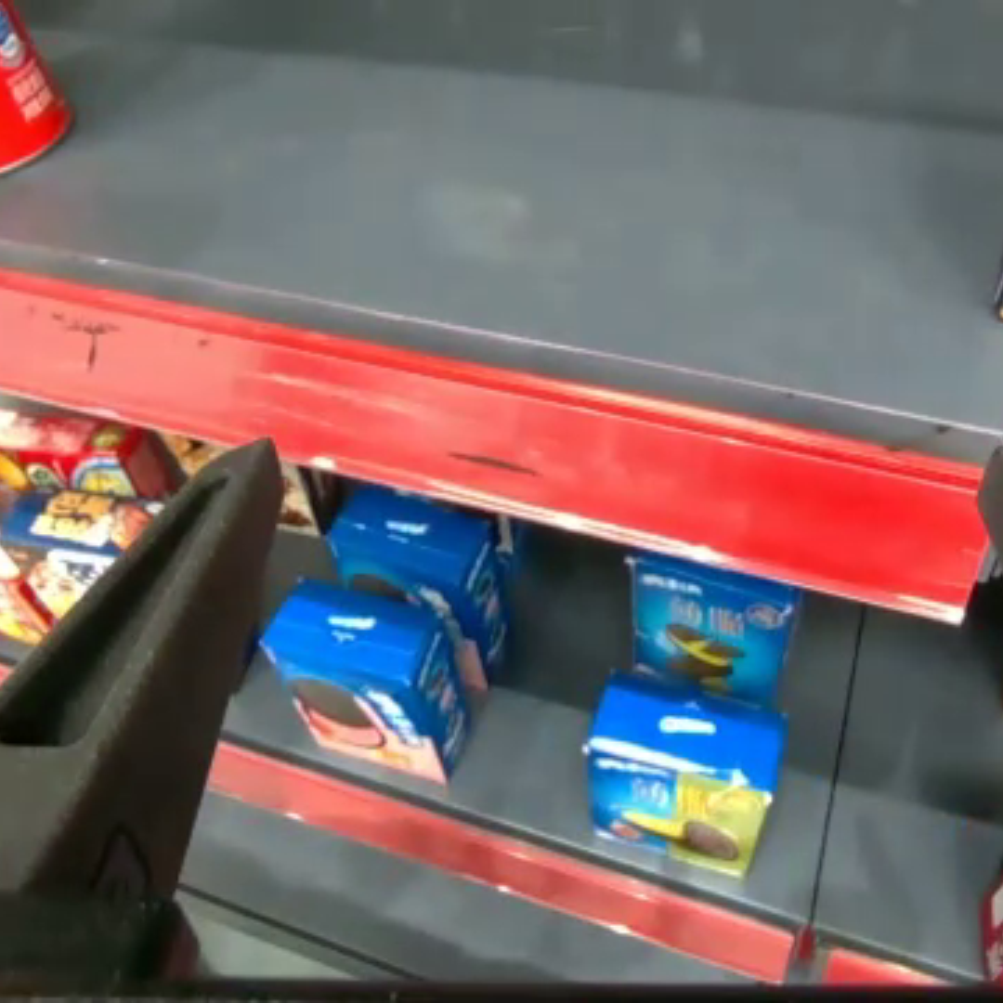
Quick check: width of the dark-blue box at (683, 748)? Round it.
Approximately 10 cm.
